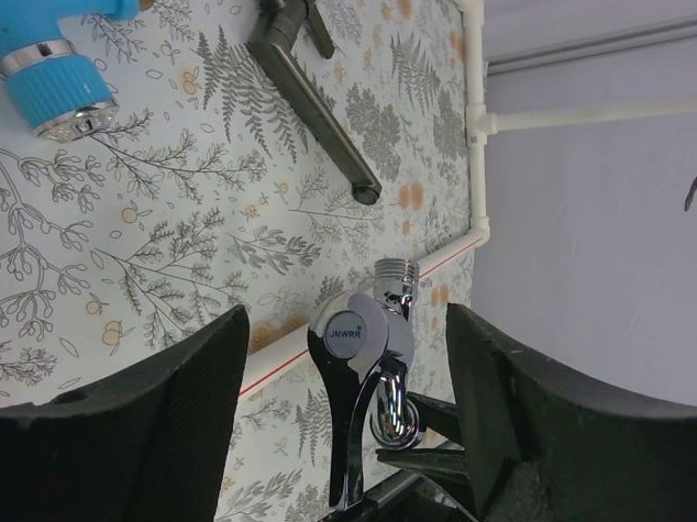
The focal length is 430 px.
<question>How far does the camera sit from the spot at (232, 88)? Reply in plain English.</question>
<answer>Seen from the camera, the spot at (232, 88) lies at a depth of 30.5 centimeters.</answer>
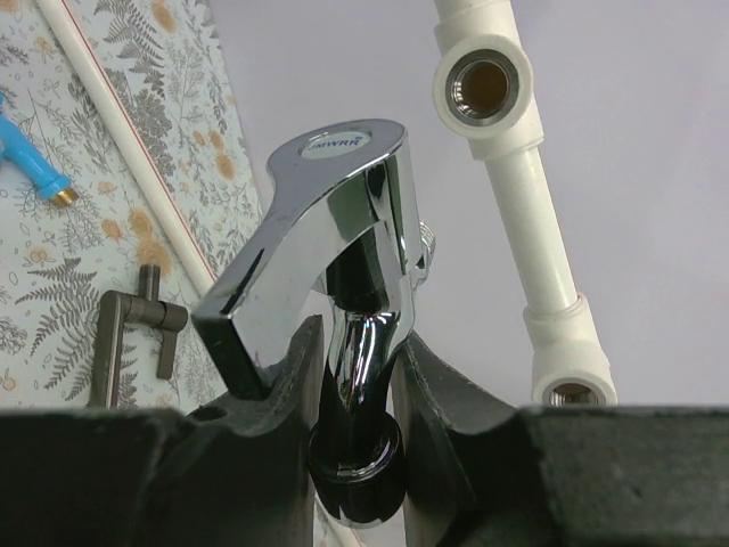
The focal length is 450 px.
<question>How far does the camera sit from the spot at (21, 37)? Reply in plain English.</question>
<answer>Seen from the camera, the spot at (21, 37) lies at a depth of 41.3 centimeters.</answer>
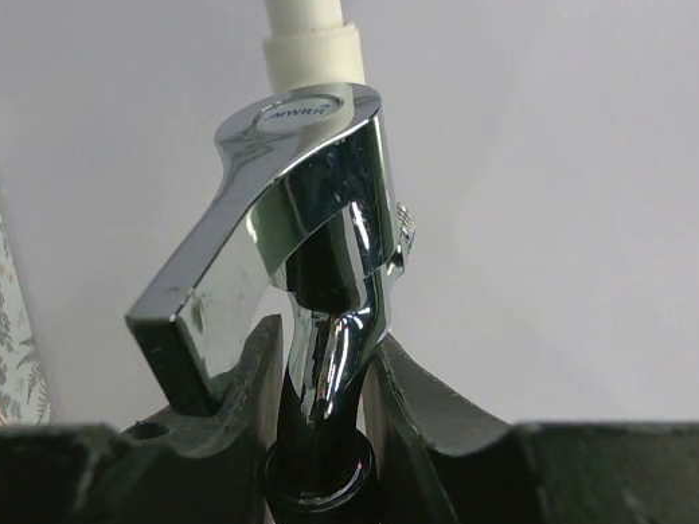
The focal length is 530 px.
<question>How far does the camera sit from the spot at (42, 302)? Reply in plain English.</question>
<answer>Seen from the camera, the spot at (42, 302) lies at a depth of 60.0 centimeters.</answer>
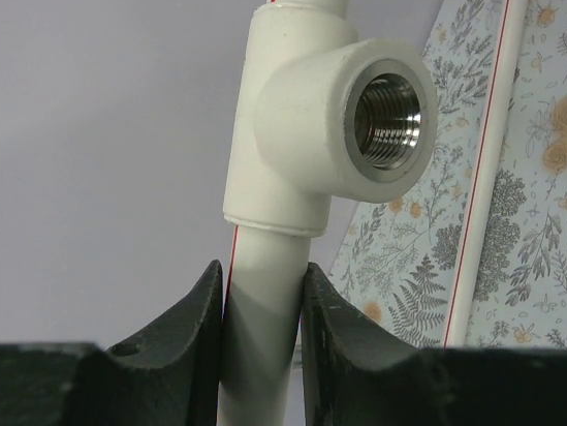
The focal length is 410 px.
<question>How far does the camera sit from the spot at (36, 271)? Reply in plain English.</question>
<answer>Seen from the camera, the spot at (36, 271) lies at a depth of 49.1 centimeters.</answer>
